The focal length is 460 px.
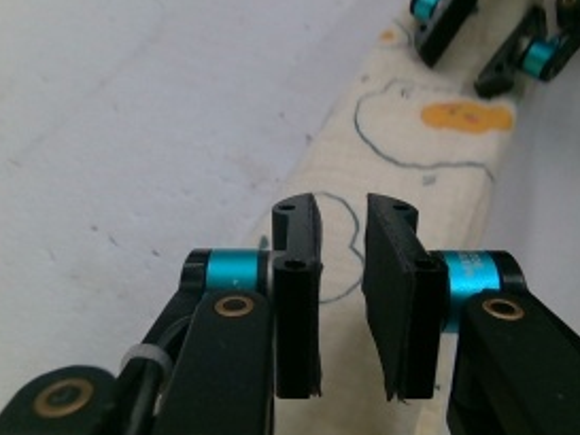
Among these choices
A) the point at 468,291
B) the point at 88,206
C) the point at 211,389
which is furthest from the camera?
the point at 88,206

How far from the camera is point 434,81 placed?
0.730ft

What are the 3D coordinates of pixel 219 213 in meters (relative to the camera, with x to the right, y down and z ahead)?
(-0.027, -0.002, 0.179)

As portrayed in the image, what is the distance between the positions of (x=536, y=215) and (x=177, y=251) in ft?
0.485

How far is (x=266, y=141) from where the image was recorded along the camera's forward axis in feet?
0.661

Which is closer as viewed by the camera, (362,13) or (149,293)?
(149,293)

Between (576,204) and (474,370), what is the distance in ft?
0.549

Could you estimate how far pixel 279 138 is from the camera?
0.666 feet

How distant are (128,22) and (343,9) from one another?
0.118m

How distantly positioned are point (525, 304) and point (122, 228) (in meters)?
0.142

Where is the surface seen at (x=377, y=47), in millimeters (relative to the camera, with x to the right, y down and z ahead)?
(46, -90, 241)

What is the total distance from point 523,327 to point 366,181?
0.124 m

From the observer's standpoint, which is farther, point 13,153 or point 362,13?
point 362,13

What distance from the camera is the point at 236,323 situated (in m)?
0.066

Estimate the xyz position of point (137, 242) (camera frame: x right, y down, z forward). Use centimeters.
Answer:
(-5.6, 0.9, 16.9)

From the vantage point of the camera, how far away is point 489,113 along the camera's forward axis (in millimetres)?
207

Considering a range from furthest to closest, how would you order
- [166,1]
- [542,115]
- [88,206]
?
[166,1] > [542,115] > [88,206]

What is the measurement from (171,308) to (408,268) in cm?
4.0

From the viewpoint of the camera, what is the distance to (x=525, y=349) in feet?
0.198

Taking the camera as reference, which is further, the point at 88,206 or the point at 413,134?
the point at 413,134

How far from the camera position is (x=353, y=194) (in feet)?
0.593

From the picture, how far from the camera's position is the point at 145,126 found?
0.658 ft

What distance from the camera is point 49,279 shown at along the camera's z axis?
159 mm
